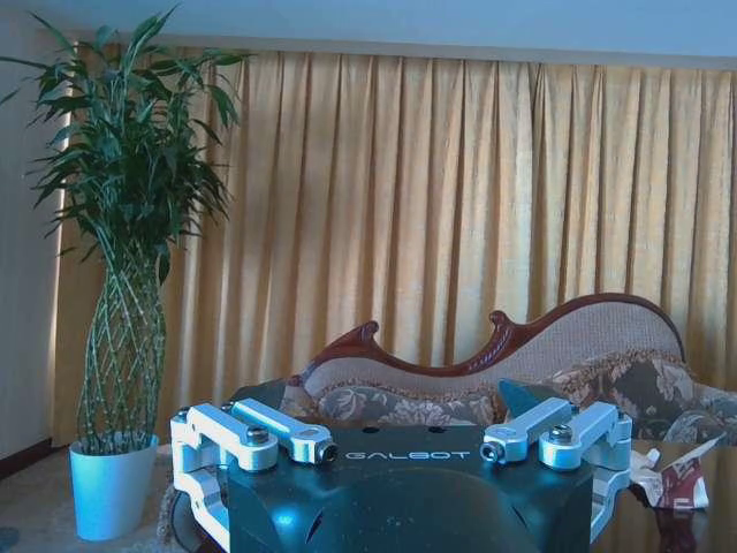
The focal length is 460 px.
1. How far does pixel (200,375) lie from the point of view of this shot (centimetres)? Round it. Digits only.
256
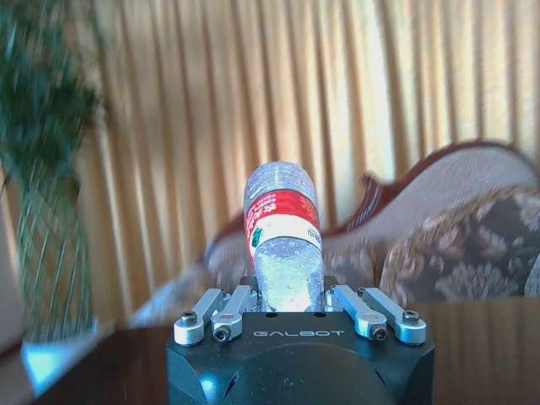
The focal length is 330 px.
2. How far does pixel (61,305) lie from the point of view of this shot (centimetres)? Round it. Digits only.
166
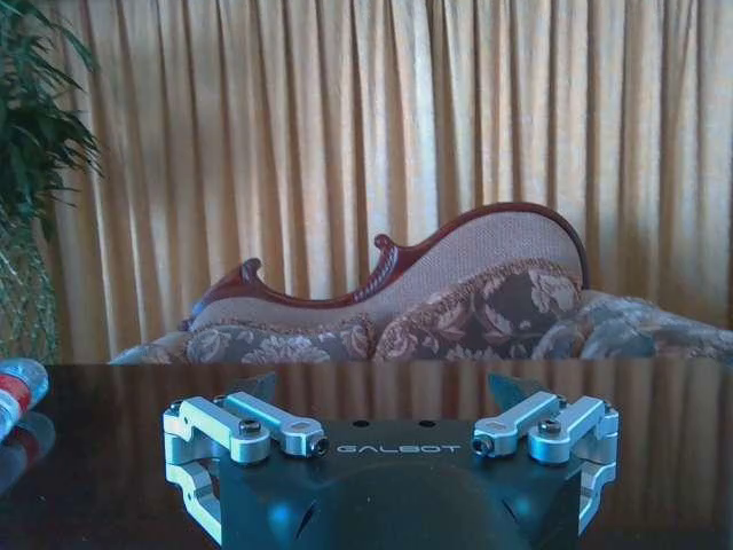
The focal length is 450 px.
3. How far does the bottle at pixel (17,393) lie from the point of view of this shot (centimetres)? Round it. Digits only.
49
